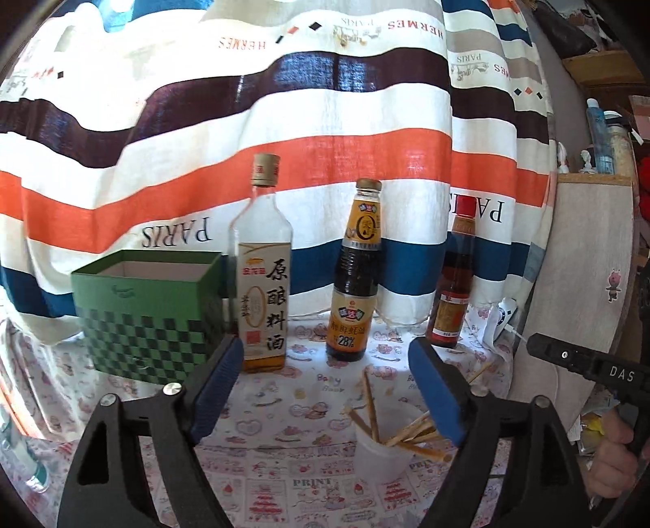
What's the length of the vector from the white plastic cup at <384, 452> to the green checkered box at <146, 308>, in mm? 302 mm
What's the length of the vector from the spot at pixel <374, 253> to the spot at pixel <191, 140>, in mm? 278 mm
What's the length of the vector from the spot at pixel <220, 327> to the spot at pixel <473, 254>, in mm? 399 mm
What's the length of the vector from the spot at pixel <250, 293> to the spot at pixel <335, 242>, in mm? 136 mm
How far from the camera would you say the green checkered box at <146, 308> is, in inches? 7.9 in
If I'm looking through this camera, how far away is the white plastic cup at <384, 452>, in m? 0.227 m
